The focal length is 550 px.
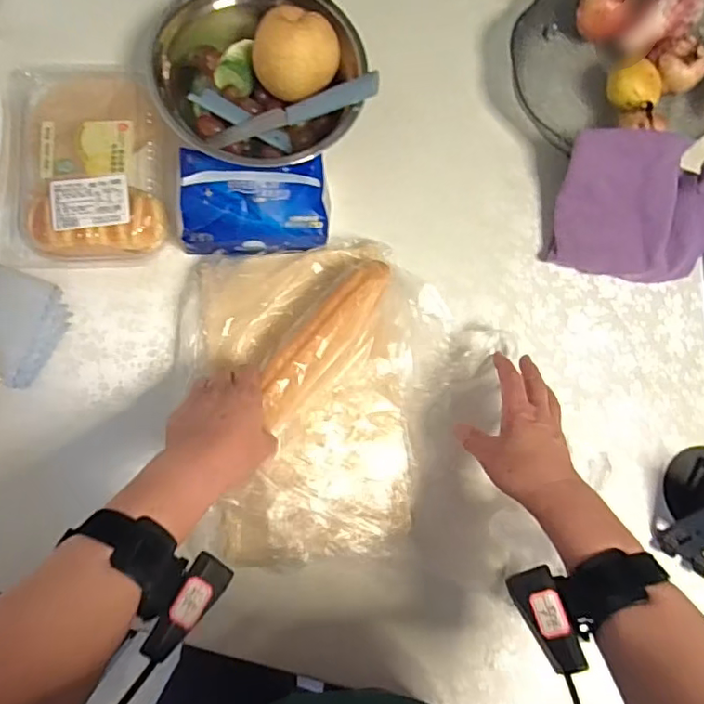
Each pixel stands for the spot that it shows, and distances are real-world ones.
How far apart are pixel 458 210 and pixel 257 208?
0.793 feet

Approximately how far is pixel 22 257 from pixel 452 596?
0.542 metres

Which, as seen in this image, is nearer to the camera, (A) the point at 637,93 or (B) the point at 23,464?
(B) the point at 23,464

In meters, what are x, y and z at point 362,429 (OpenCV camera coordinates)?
(0.011, 0.077, 0.551)

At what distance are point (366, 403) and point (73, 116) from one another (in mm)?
422

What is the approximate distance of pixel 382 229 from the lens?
0.634m

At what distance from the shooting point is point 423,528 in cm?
56.7

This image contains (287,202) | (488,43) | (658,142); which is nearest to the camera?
(287,202)

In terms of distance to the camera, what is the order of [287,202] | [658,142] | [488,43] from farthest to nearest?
[488,43] → [658,142] → [287,202]

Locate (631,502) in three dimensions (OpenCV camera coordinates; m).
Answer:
(0.301, 0.163, 0.598)

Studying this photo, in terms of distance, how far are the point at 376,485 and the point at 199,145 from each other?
0.372 m

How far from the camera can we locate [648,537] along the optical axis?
586 mm

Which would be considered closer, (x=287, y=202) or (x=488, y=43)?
(x=287, y=202)

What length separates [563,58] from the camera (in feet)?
2.189

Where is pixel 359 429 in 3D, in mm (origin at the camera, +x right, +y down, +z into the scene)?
(8, 77, 551)

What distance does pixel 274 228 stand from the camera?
0.531 m

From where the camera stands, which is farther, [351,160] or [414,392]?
[351,160]

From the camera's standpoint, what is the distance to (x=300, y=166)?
53.3cm

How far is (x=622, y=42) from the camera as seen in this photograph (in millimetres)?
641

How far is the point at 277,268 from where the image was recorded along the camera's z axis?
0.555 metres

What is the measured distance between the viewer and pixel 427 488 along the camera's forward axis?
1.872 feet

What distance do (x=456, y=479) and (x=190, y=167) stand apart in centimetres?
40.3

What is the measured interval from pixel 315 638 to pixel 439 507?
0.579 ft
